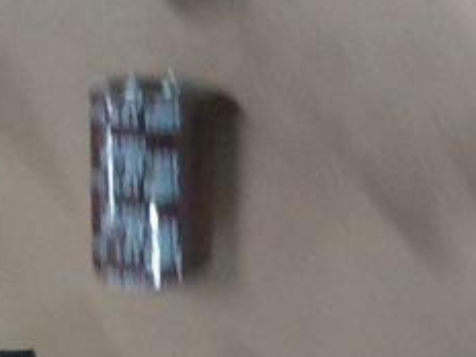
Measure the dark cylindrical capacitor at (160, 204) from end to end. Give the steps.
Real span ≈ 4.9 cm
Edges: (159, 77), (162, 286)
Span in the image = √((162 - 159)² + (286 - 77)²) = 209 px
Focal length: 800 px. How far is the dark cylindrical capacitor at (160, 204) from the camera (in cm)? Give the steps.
Distance from the camera = focal length × real span / span in the image = 800 × 4.9 / 209 = 18.8 cm
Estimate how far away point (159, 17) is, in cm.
20.4
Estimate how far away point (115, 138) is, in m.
0.18
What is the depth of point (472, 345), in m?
0.20
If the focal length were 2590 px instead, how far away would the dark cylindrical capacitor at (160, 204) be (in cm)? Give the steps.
Distance from the camera = focal length × real span / span in the image = 2590 × 4.9 / 209 = 60.7 cm
